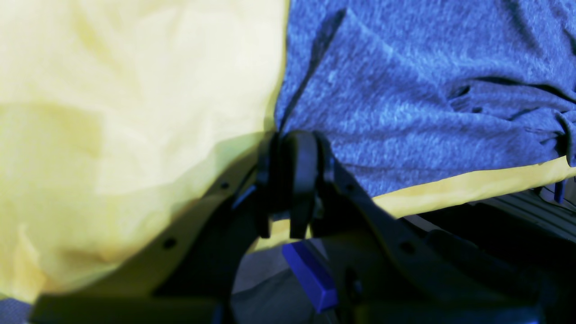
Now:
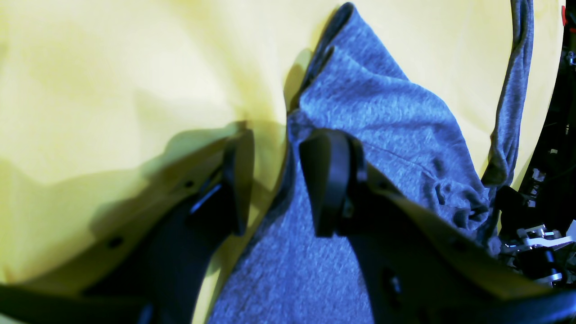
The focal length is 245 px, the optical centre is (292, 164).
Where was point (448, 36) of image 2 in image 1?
out of view
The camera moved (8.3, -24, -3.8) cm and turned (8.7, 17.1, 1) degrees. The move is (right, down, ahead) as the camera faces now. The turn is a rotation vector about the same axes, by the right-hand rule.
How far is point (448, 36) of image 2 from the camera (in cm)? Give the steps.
Same point in image 1: out of view, so can't triangulate
Depth by eye ≈ 20.4 cm
